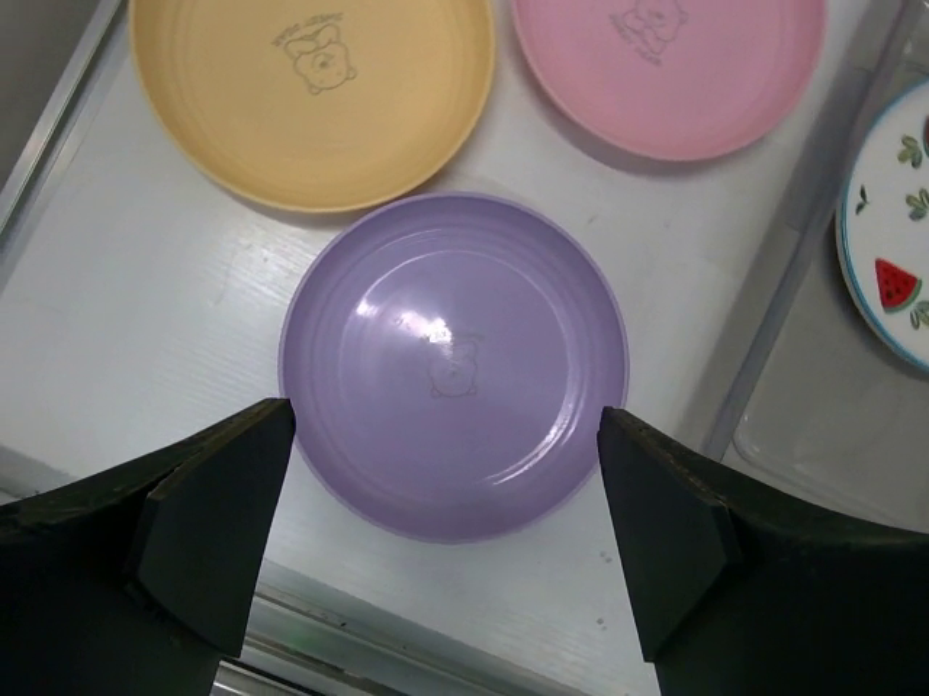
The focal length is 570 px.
Question: Closer to the gripper's fingertips: the orange-yellow plate at pixel x=311, y=105 or the pink plate at pixel x=682, y=80?
Answer: the orange-yellow plate

Question: Relative to the orange-yellow plate at pixel x=311, y=105, where is the lavender round plastic plate at pixel x=456, y=354 along the camera's left/right, up/down and forward/back axes? (Unit: millimetres)
Answer: 86 mm to the right / 148 mm down / 7 mm forward

